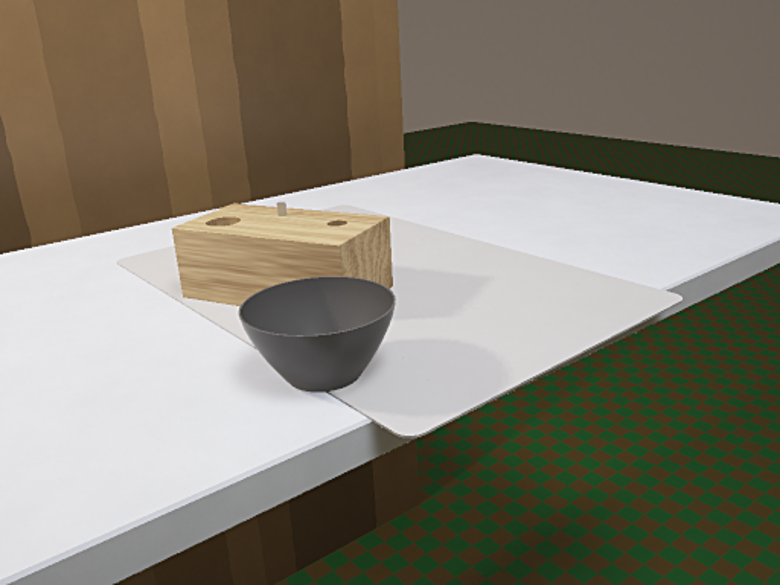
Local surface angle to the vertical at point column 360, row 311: 26°
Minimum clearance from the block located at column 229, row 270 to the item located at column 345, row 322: 32mm
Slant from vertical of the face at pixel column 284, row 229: 90°
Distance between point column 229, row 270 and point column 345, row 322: 132mm
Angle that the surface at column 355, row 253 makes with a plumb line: 0°
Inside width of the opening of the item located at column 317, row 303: 92mm
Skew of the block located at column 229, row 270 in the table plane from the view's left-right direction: 26°
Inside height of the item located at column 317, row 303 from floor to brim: 46mm
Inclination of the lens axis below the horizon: 21°
